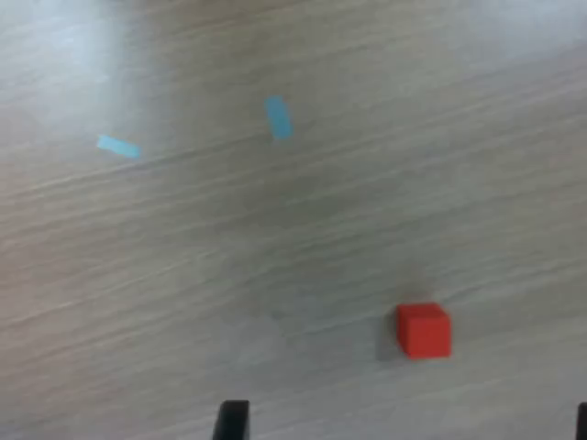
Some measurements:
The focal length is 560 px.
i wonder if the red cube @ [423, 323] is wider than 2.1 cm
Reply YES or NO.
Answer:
YES.
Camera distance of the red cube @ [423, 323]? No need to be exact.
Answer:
13 in.
